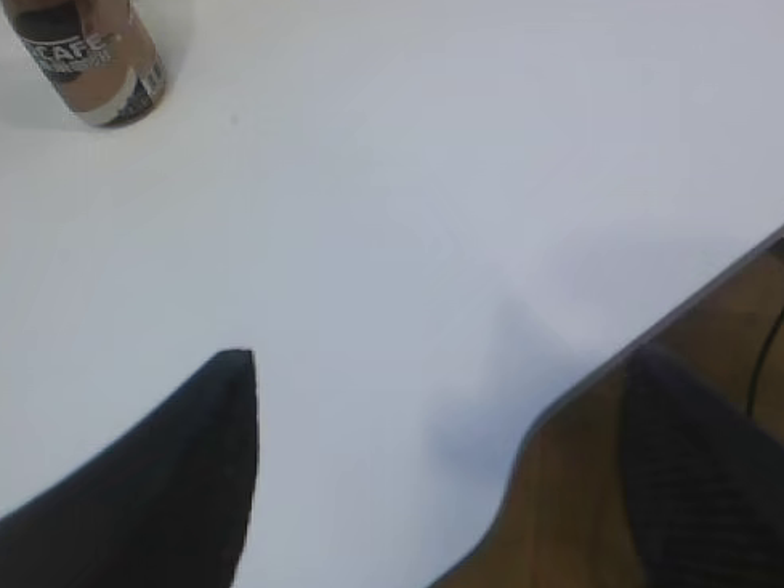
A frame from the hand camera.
How far left or right should I steer the arm to line up with the coffee bottle, in inches? No need to be exact.
7 in to the left.
Compute the distance along the gripper's forward axis from the finger tips to the coffee bottle. Report lengths in inches. No need to be exact.
11 in.
